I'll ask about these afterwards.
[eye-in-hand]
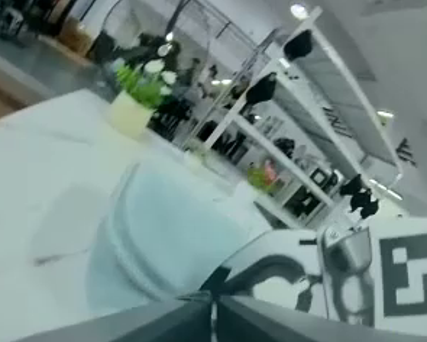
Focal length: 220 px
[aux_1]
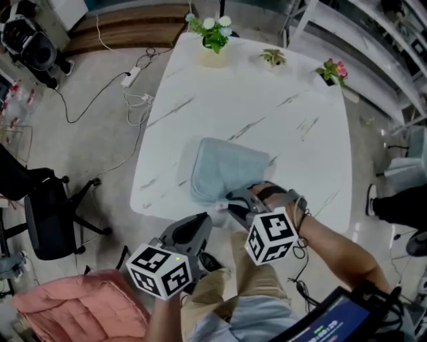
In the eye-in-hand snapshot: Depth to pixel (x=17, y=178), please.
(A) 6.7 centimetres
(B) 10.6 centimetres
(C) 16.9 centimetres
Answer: C
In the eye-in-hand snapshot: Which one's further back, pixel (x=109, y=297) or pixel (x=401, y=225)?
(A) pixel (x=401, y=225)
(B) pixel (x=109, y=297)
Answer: B
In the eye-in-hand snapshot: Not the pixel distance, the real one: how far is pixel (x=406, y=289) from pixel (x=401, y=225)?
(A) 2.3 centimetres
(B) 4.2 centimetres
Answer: B
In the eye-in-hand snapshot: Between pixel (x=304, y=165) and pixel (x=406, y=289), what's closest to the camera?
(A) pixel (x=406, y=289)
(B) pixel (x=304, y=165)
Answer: A
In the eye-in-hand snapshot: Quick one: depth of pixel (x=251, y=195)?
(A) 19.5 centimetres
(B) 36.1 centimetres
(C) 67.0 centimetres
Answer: C
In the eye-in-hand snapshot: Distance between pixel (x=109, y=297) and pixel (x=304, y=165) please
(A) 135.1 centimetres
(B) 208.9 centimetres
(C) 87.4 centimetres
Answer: B
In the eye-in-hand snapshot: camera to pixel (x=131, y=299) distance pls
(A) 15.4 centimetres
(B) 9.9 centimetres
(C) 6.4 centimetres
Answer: A
